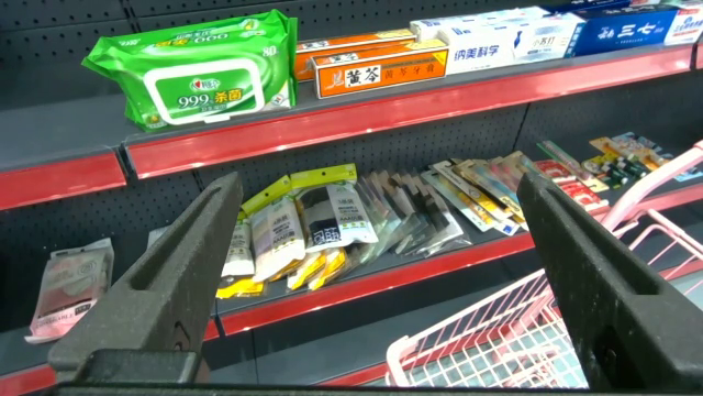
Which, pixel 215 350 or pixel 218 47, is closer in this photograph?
pixel 218 47

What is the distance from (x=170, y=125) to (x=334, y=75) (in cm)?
20.3

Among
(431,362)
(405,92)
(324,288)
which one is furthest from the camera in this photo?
(431,362)

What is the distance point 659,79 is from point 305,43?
105.8 centimetres

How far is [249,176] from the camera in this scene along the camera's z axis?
0.843m

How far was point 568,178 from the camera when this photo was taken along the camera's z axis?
3.041ft

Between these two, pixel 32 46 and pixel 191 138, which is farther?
pixel 32 46

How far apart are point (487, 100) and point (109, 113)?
1.657 feet

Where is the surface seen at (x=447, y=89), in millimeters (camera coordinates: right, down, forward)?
(133, -147, 489)

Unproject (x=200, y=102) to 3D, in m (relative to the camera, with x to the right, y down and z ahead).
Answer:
(-0.161, -0.105, 0.400)

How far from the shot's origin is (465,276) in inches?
44.64

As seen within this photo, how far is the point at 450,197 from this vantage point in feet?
2.856

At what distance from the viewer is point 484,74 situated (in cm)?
50.9

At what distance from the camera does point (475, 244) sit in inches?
30.53

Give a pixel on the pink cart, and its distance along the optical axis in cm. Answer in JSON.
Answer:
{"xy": [516, 341], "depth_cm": 107.5}

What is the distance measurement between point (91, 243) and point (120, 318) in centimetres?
91.1

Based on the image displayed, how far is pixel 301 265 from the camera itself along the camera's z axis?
28.21 inches

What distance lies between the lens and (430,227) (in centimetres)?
78.7
